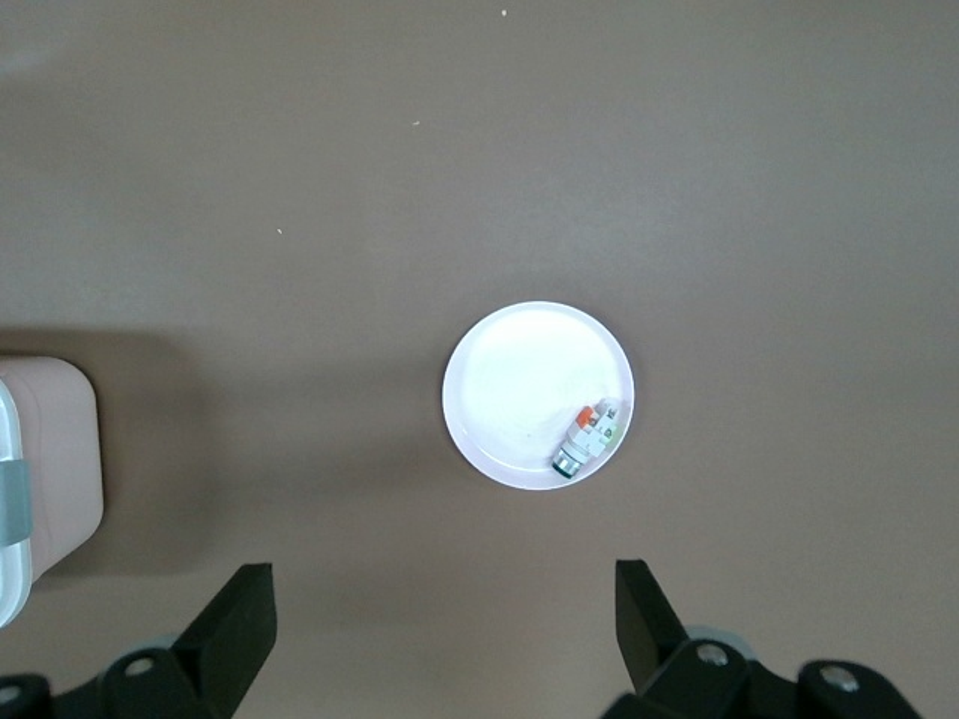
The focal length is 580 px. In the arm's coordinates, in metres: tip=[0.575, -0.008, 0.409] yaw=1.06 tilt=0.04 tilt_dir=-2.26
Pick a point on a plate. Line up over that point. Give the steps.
Plate: pixel (537, 360)
Where the gripper would land: (486, 377)
Offset right in the picture ≈ 0.050 m
Offset up in the picture ≈ 0.017 m
Picture right, in the arm's axes = (cos(yaw), sin(yaw)) = (cos(1.06), sin(1.06)) = (0.489, 0.872)
Picture up, in the arm's axes = (-sin(yaw), cos(yaw)) = (-0.872, 0.489)
Move = offset right × picture right + offset up × picture up = 0.050 × (0.489, 0.872) + 0.017 × (-0.872, 0.489) = (0.010, 0.052) m
New position = tip + move = (0.575, -0.008) + (0.010, 0.052) = (0.585, 0.044) m
Length of the move = √(0.010² + 0.052²) = 0.053 m
Lined up before the move (within 0.02 m)? 0.053 ≥ 0.02, so no
